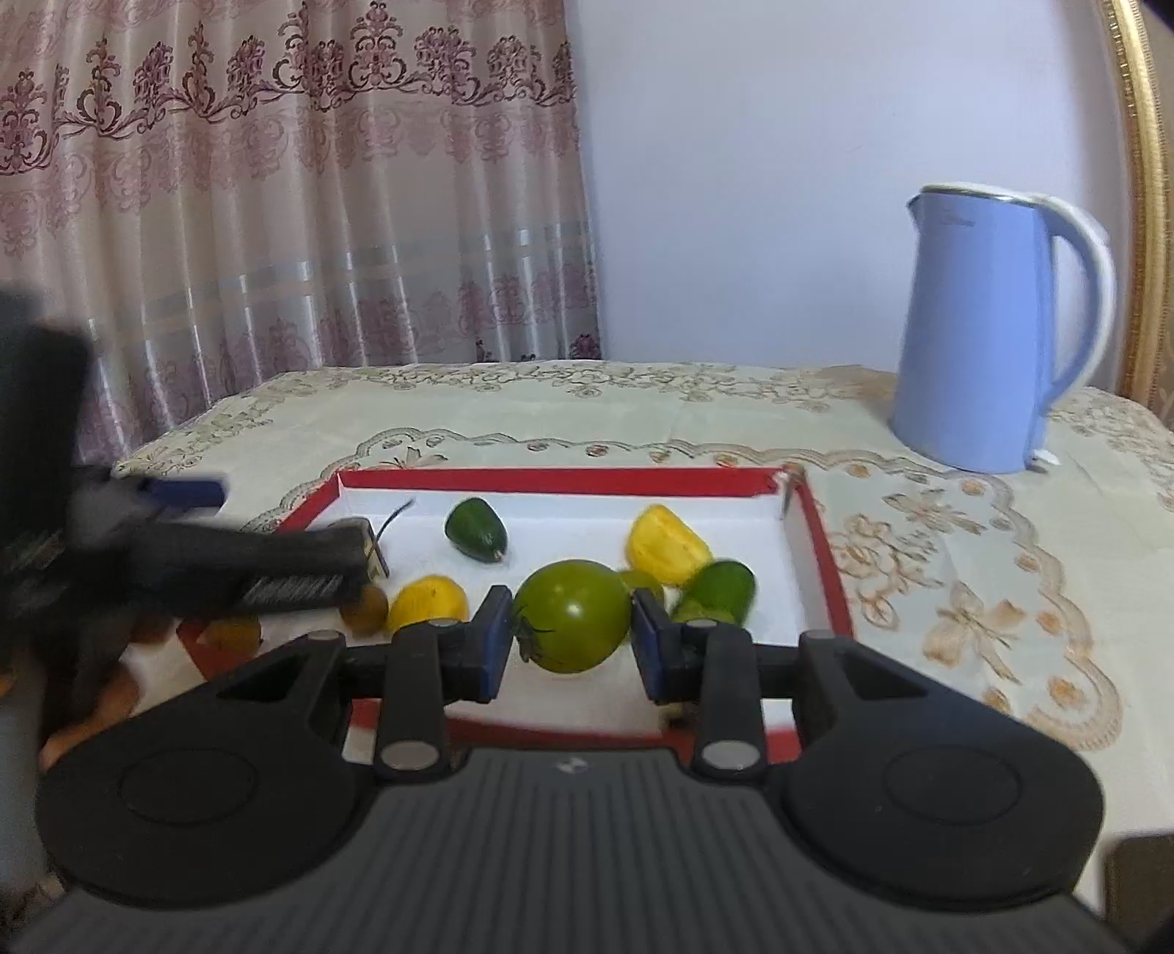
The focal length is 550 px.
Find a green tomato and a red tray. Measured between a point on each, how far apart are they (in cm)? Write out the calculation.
Green tomato: pixel (573, 615), depth ≈ 12.6 cm
Red tray: pixel (826, 558), depth ≈ 24.3 cm
Offset across the image ≈ 12.4 cm
Depth offset = 24.3 - 12.6 = 11.7 cm
Distance = sqrt(offset across the image^2 + depth offset^2) = sqrt(12.4^2 + 11.7^2) = 17.0 cm
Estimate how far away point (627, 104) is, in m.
1.110
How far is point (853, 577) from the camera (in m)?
0.273
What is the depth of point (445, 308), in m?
1.127
